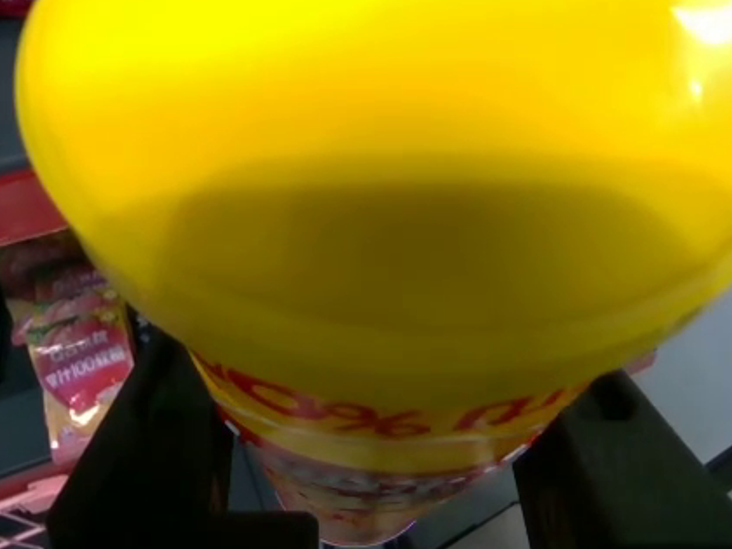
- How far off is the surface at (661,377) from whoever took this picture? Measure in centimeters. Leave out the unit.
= 133.8
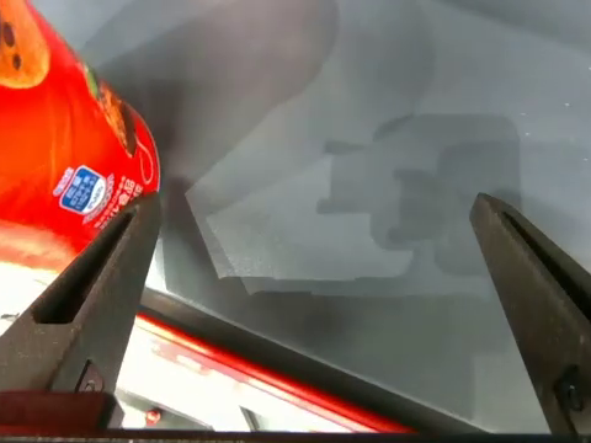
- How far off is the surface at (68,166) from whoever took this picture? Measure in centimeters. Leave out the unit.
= 9.4
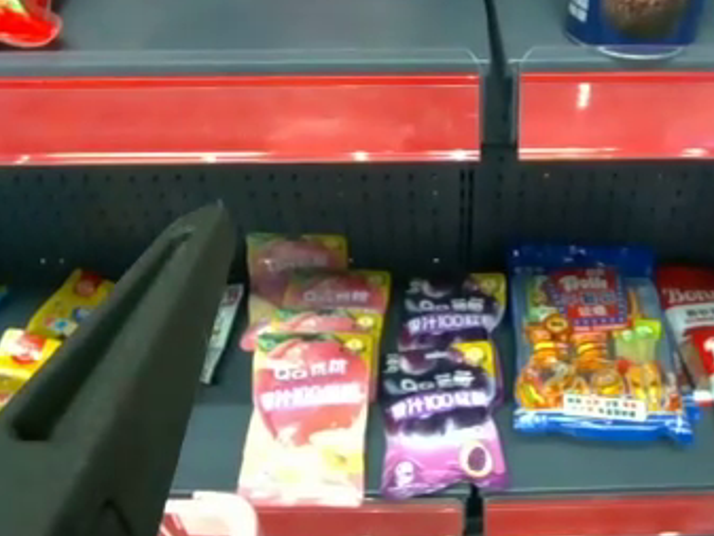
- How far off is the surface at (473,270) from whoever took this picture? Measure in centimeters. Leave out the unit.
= 79.4
